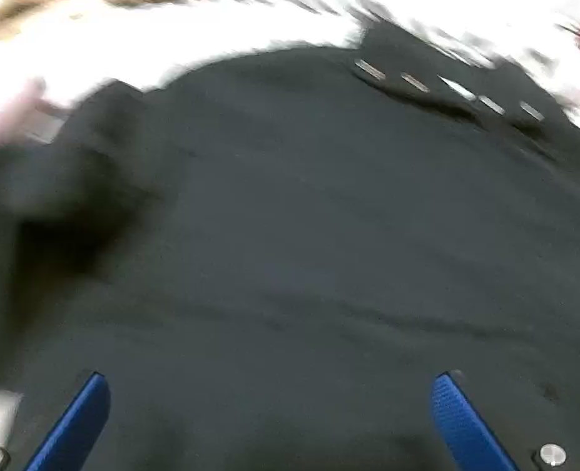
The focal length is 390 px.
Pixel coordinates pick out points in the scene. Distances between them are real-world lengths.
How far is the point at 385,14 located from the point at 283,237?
1.728 feet

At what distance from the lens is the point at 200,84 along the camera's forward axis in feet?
1.056

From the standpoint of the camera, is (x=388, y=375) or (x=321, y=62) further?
(x=321, y=62)

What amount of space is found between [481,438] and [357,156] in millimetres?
245

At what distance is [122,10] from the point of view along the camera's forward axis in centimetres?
46.9

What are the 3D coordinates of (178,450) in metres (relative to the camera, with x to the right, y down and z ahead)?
(-0.049, 0.095, 0.146)

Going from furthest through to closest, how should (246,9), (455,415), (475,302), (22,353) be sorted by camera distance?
(246,9)
(475,302)
(22,353)
(455,415)

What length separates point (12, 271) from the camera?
0.563 feet

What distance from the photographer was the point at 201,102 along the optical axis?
1.011 feet

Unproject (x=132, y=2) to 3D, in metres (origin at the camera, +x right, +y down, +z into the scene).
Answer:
(-0.229, -0.359, 0.470)

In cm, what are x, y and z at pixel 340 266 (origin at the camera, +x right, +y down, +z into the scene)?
(3.0, 1.8, 23.1)

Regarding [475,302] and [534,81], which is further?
[534,81]

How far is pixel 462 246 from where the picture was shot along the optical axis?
0.841ft

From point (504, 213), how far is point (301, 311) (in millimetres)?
198

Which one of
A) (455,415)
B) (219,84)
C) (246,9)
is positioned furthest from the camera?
(246,9)

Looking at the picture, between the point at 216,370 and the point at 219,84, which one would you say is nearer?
the point at 216,370

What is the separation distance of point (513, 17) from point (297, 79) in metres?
0.564

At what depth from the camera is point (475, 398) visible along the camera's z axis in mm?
87

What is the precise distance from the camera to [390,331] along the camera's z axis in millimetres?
211

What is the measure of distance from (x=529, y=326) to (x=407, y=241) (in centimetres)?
10.7

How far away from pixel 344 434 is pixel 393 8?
0.645 metres

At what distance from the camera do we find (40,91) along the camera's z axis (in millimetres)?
306

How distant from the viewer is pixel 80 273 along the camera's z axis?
0.646 feet
